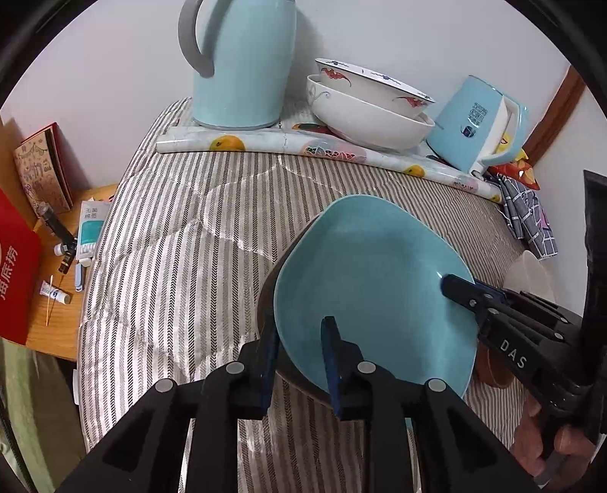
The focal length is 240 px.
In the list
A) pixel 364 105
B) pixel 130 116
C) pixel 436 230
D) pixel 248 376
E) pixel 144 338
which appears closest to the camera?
pixel 248 376

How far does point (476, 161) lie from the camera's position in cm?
33.2

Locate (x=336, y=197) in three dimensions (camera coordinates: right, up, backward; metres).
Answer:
(0.035, 0.052, -0.242)

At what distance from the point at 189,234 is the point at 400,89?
269 millimetres

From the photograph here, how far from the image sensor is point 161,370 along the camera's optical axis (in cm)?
12.0

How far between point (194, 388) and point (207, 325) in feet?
0.28

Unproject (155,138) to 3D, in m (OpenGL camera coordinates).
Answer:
(-0.191, 0.145, -0.237)

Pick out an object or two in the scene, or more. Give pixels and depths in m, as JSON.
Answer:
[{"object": "striped cloth", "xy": [197, 243], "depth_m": 0.178}, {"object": "teal plate", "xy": [372, 281], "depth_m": 0.160}]

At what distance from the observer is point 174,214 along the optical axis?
18.7 centimetres

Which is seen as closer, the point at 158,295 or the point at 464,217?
the point at 158,295

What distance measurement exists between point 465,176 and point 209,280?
40.9cm

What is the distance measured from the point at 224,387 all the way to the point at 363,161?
27.9 centimetres

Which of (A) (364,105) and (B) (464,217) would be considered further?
(B) (464,217)

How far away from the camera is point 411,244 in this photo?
0.17 meters

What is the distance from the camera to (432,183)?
319 millimetres

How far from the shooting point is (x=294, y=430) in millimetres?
119

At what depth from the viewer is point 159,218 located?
18.1 centimetres

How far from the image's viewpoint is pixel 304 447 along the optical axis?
0.11 metres
